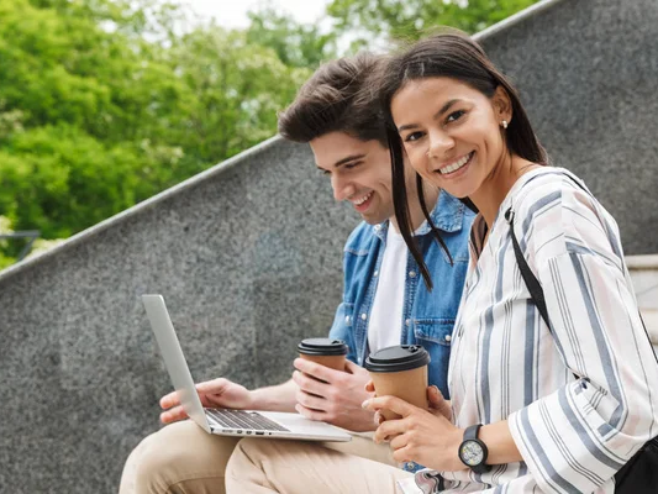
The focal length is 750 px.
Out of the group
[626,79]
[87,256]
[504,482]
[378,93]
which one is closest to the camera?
[504,482]

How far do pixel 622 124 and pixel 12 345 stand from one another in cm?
305

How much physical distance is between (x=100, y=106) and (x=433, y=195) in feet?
53.5

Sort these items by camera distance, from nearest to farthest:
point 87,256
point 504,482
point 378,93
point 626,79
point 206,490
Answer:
point 504,482
point 378,93
point 206,490
point 87,256
point 626,79

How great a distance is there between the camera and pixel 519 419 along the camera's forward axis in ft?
4.15

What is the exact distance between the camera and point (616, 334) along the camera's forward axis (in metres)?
1.16

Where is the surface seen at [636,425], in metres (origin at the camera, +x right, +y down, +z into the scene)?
(0.47, 0.27, 1.15)

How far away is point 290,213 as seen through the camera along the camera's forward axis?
333 cm

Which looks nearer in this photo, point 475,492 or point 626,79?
point 475,492

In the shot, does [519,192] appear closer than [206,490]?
Yes

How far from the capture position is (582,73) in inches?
149

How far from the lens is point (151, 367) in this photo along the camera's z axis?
3176mm

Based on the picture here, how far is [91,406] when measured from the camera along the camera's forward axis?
3.11 meters

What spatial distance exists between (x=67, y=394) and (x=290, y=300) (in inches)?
39.4

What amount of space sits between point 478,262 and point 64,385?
7.09 ft

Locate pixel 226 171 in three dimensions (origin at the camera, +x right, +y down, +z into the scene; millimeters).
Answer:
(-444, -329, 3261)

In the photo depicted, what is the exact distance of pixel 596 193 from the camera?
379cm

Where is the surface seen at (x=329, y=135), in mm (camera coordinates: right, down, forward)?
(0, -357, 2402)

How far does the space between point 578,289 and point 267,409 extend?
1.40 m

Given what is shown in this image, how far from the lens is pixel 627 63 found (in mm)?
3829

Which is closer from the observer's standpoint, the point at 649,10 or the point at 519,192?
the point at 519,192

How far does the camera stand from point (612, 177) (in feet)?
12.5

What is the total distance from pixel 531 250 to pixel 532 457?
13.5 inches
